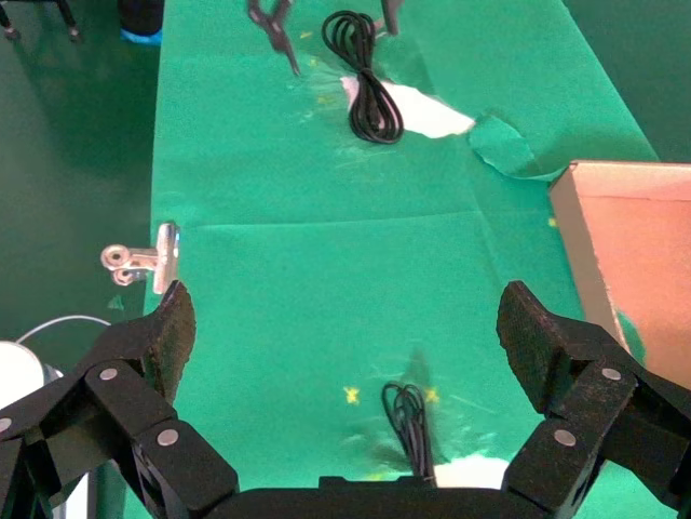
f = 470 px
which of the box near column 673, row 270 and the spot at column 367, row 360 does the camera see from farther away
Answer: It would be the box near column 673, row 270.
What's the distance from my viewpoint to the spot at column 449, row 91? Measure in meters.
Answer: I'd say 0.612 m.
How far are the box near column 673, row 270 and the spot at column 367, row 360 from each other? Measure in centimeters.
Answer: 33.3 cm or so.
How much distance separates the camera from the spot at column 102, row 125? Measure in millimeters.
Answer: That's 1398 mm.
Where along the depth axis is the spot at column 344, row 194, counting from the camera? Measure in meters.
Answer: Estimated at 0.504 m.
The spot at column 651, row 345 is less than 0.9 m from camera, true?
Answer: yes
